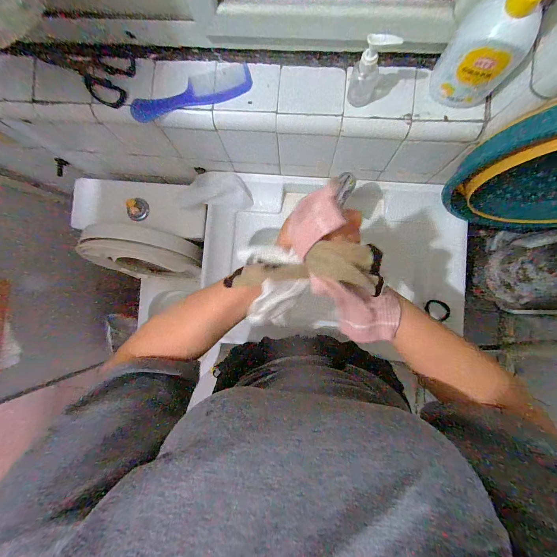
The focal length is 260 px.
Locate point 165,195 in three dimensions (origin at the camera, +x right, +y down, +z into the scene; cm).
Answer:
(-27.8, -20.6, 65.1)

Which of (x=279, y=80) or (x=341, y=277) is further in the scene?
(x=279, y=80)

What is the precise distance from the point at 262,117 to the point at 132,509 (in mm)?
502

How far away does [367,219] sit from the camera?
634 mm

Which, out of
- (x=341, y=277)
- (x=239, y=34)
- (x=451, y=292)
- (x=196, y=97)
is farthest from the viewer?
(x=451, y=292)

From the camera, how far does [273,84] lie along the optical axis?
43.5 cm

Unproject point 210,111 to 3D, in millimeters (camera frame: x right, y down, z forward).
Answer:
(-116, -283, 446)

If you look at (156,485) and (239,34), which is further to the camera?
(239,34)

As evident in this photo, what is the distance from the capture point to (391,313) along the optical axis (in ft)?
1.041

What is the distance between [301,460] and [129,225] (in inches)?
27.12

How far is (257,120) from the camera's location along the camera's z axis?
446 mm

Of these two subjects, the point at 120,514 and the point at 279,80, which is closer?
the point at 120,514

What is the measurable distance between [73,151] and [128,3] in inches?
12.82

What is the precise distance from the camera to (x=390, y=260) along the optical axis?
0.642m

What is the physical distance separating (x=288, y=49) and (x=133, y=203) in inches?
18.64

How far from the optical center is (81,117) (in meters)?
0.516

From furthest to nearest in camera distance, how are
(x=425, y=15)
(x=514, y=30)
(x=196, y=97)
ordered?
1. (x=196, y=97)
2. (x=425, y=15)
3. (x=514, y=30)

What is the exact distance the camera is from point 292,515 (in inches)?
6.26

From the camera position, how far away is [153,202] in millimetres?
663

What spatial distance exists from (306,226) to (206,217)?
0.426 metres

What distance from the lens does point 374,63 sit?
350 mm

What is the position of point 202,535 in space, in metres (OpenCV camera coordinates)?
(-0.043, 0.146, 0.150)

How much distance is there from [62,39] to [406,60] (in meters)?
0.518
